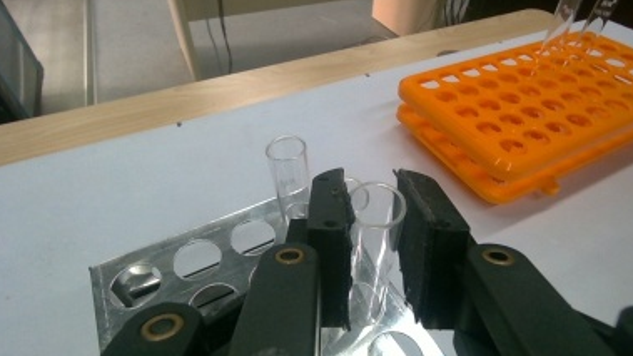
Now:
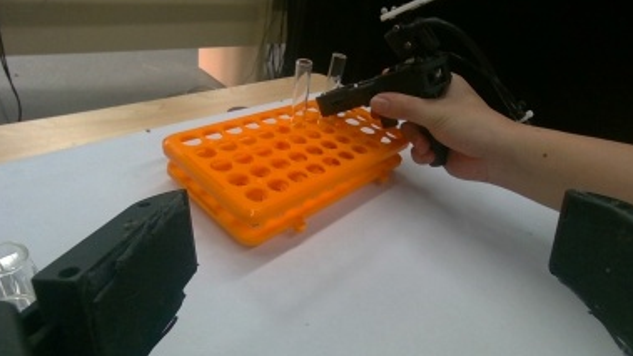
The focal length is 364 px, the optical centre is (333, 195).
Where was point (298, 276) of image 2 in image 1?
[550, 246]
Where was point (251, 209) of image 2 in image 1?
[508, 162]
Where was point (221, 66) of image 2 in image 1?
[395, 14]
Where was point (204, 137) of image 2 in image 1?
[441, 80]
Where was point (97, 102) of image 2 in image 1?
[284, 56]
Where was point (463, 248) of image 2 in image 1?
out of view
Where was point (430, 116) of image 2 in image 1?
out of view
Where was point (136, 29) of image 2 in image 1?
out of view
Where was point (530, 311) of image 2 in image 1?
out of view
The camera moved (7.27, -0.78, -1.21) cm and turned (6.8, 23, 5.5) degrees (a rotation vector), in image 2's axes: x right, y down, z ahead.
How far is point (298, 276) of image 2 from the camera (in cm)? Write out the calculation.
Same point in image 1: (550, 246)
Lens distortion: small
Corrected for the turn = (550, 246) rotated by (-6.8, -23, -5.5) degrees = (390, 269)
Shift in x = 390 - 298 = 92 px
Pixels from centre = 390 - 333 = 57 px
Depth = (focal length · move right - pixels from centre · move ahead) / shift = (364 · 7.27 - 57 · (-1.21)) / 92 = (2646.28 - (-68.97)) / 92 = 2715.25 / 92 = 29.5 cm
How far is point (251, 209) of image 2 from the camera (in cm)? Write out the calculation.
Same point in image 1: (508, 162)
Lens distortion: small
Corrected for the turn = (508, 162) rotated by (-6.8, -23, -5.5) degrees = (348, 199)
Shift in x = 348 - 251 = 97 px
Pixels from centre = 348 - 333 = 15 px
Depth = (focal length · move right - pixels from centre · move ahead) / shift = (364 · 7.27 - 15 · (-1.21)) / 97 = (2646.28 - (-18.15)) / 97 = 2664.43 / 97 = 27.5 cm
